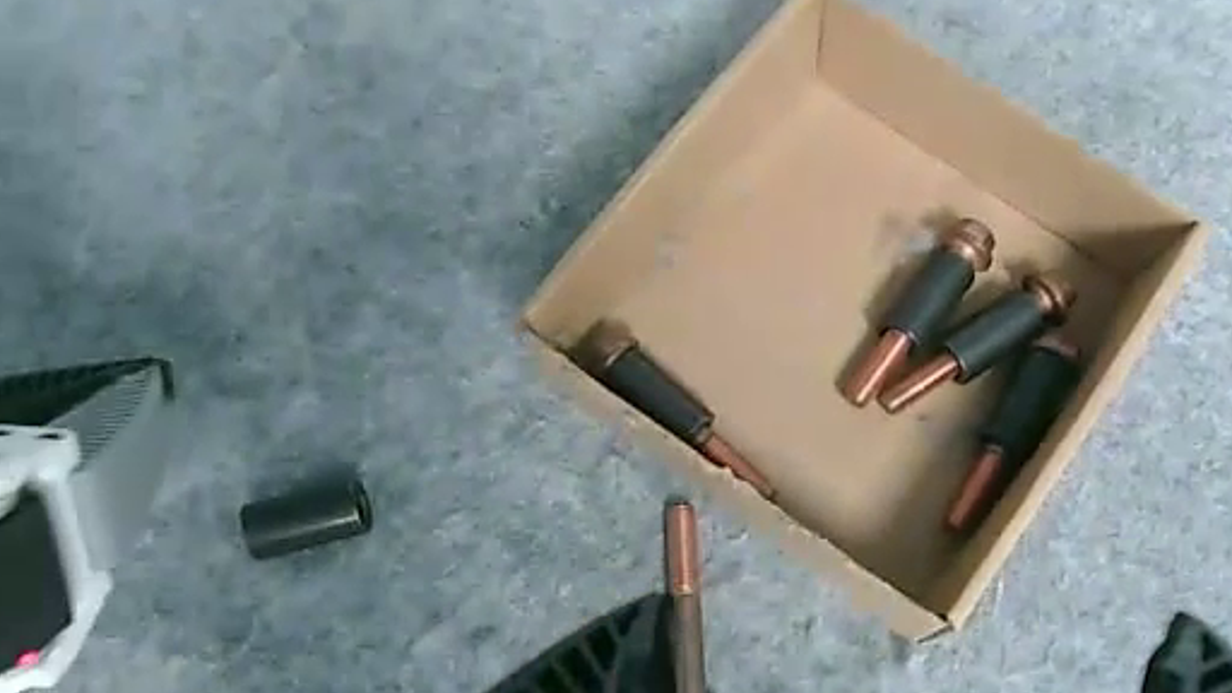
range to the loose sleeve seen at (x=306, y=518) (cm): 33.3
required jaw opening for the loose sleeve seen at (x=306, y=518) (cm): 1.9
